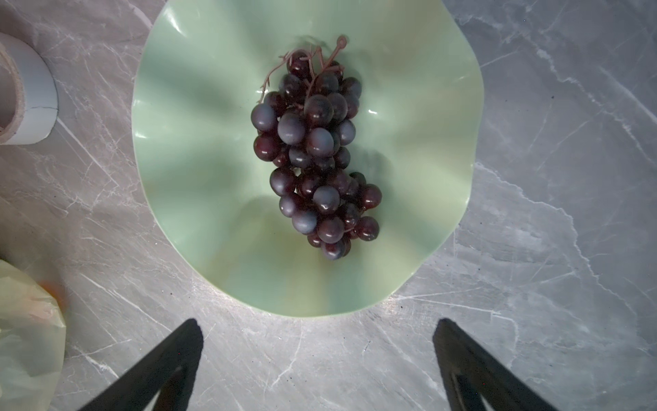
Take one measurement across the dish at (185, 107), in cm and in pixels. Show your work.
Physical size ≈ 22.7 cm
Edge pixels: (136, 158), (474, 158)
Size in the image = 474 - 136 = 338 px
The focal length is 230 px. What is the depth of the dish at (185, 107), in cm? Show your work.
Distance from the camera = focal length × physical size / size in the image = 230 × 22.7 / 338 = 15.4 cm
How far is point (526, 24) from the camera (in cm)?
17.7
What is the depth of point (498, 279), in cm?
22.0
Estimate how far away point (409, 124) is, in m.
0.187
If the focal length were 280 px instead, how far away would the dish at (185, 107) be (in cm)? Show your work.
Distance from the camera = focal length × physical size / size in the image = 280 × 22.7 / 338 = 18.8 cm
